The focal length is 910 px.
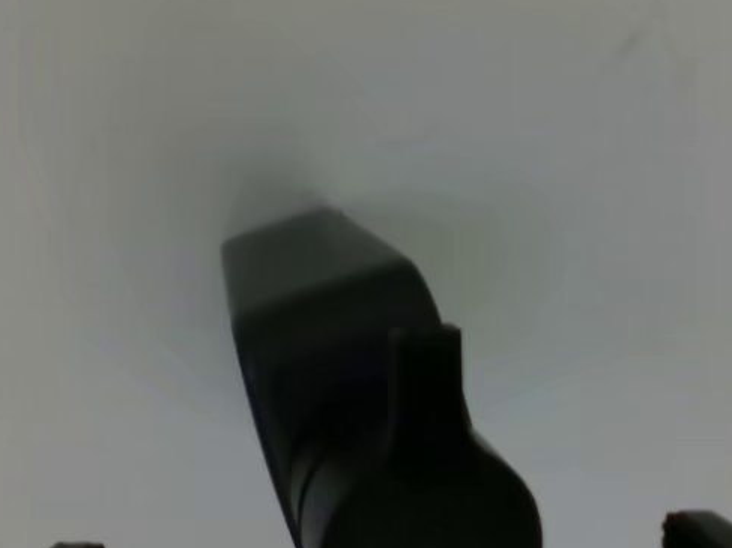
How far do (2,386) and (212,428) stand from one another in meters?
0.056

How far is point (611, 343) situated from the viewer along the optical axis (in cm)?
27.4

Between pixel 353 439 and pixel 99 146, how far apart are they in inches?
5.23

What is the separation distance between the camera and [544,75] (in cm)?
25.2

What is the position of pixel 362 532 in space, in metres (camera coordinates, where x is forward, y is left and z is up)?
(0.116, 0.000, -0.033)

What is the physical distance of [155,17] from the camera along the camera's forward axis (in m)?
0.231

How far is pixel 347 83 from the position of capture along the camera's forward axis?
0.798 ft

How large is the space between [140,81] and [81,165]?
26 millimetres

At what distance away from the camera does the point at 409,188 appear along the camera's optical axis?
0.252 meters

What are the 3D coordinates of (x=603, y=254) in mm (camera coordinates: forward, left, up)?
(267, -70, 6)

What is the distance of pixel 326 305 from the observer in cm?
16.3

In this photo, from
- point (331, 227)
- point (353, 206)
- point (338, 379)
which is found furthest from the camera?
point (353, 206)

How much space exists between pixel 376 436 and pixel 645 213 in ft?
0.541

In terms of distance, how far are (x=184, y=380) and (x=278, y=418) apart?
0.335 feet

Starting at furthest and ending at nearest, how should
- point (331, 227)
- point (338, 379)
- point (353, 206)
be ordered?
1. point (353, 206)
2. point (331, 227)
3. point (338, 379)

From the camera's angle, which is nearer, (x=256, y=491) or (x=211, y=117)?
(x=211, y=117)

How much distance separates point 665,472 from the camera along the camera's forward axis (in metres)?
0.287

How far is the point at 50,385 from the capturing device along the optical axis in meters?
0.246

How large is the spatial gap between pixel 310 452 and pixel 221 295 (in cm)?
11.1

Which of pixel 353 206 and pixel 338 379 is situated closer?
pixel 338 379

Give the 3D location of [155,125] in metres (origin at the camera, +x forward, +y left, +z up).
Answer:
(0.237, 0.054, 0.038)

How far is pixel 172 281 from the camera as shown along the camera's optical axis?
246mm

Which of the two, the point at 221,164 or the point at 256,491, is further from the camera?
the point at 256,491
